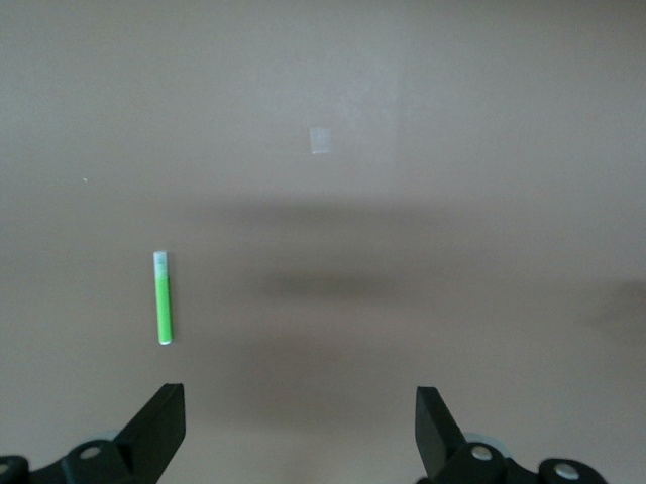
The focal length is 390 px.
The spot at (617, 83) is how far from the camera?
44.9 centimeters, roughly.

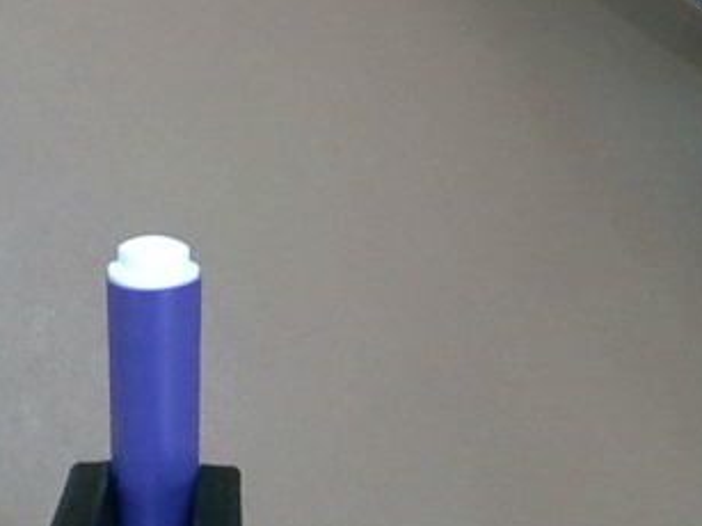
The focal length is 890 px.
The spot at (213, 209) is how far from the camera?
33.8 centimeters, roughly.

